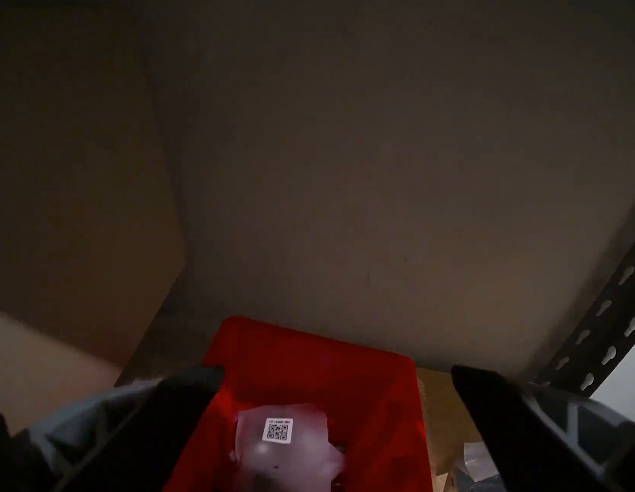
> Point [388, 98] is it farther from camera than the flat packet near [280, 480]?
yes
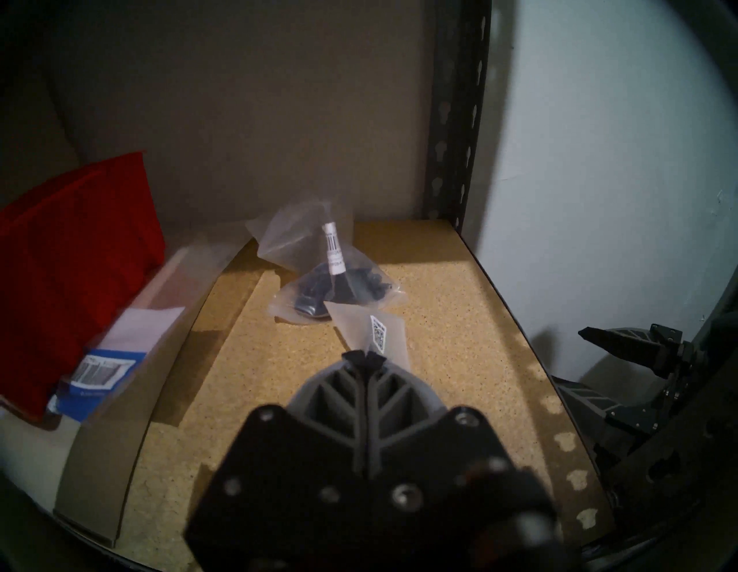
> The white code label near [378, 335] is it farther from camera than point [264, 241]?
no
